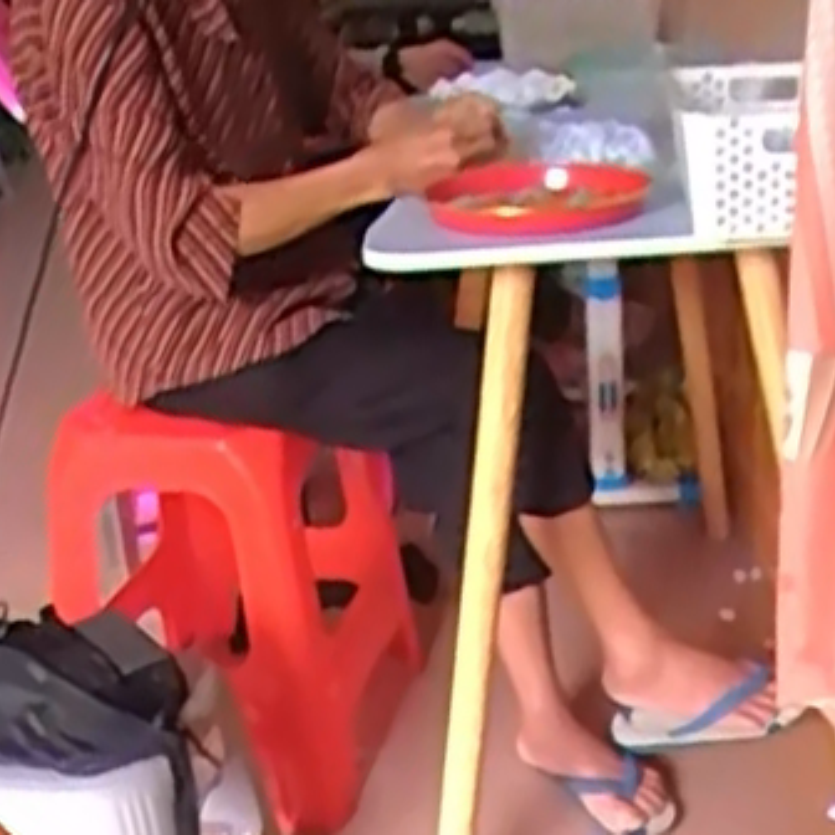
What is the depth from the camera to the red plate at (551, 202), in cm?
142.7
